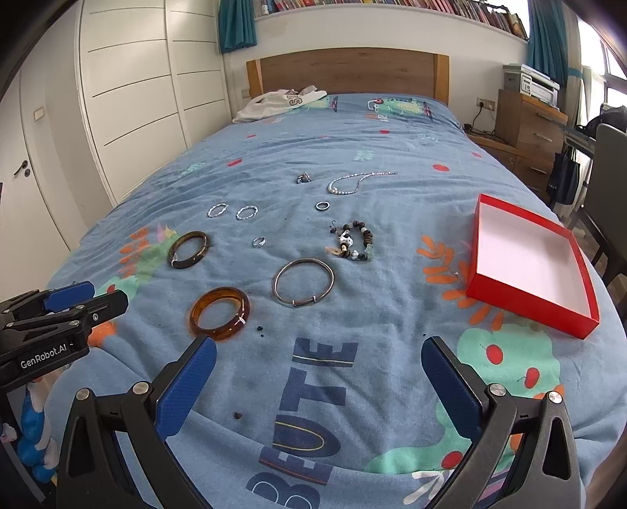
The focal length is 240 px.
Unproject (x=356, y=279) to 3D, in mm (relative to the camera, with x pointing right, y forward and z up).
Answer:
(41, 269, -14)

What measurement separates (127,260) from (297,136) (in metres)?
0.682

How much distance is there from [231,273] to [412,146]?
2.157 ft

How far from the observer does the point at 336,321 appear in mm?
238

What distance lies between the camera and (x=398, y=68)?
1236 mm

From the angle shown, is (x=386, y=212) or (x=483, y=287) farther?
(x=386, y=212)

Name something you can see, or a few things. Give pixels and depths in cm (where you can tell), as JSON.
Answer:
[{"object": "amber bangle", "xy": [220, 313]}, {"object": "thin silver bangle", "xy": [303, 281]}, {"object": "wooden dresser", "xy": [529, 133]}, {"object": "white garment", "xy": [280, 102], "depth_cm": 126.2}, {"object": "open red box", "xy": [533, 262]}, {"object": "silver chain", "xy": [350, 184]}]

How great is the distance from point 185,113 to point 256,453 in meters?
1.867

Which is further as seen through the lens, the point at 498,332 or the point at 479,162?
the point at 479,162

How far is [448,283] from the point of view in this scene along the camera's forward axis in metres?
0.254

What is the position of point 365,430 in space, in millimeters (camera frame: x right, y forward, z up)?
(38, 163, -134)

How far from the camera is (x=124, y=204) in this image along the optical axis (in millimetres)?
603

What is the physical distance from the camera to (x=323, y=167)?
0.513 m

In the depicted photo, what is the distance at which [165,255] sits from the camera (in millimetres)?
345

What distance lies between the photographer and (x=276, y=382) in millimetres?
202

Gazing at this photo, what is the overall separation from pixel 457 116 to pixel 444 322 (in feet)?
6.402

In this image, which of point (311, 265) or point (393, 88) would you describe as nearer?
point (311, 265)

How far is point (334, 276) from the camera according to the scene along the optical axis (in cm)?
27.8
